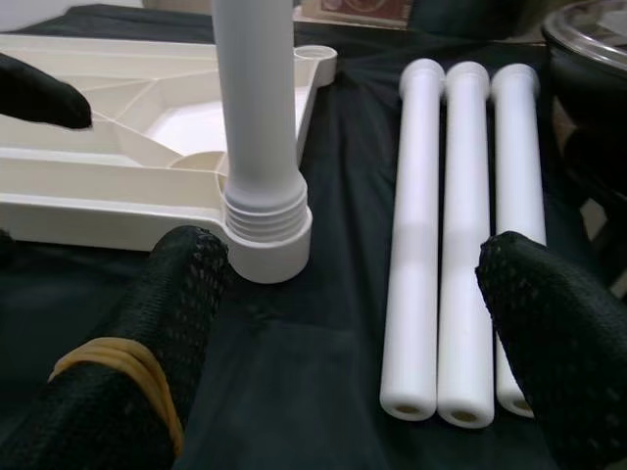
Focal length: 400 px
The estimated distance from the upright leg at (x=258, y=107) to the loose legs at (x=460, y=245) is 15.2 centimeters.
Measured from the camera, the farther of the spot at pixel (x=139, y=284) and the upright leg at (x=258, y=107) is the upright leg at (x=258, y=107).
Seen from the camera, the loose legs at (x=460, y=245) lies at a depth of 25.4 centimeters.
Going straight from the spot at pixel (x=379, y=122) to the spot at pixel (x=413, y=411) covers 30.2 centimeters.
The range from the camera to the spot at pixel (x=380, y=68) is 52.6 centimeters.
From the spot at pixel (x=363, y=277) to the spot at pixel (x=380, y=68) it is 36.4 centimeters.
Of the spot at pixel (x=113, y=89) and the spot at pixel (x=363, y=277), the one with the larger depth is the spot at pixel (x=113, y=89).
